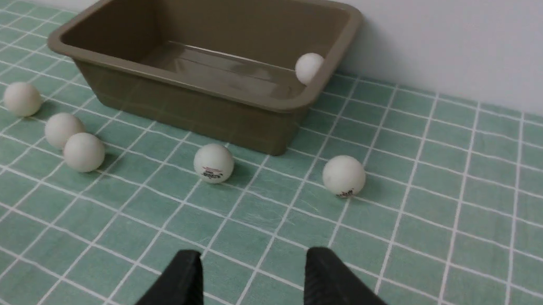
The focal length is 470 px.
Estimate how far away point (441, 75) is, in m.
0.578
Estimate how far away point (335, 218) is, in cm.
45.0
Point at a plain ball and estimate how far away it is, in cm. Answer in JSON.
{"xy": [85, 148], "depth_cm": 48.0}
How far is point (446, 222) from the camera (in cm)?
44.3
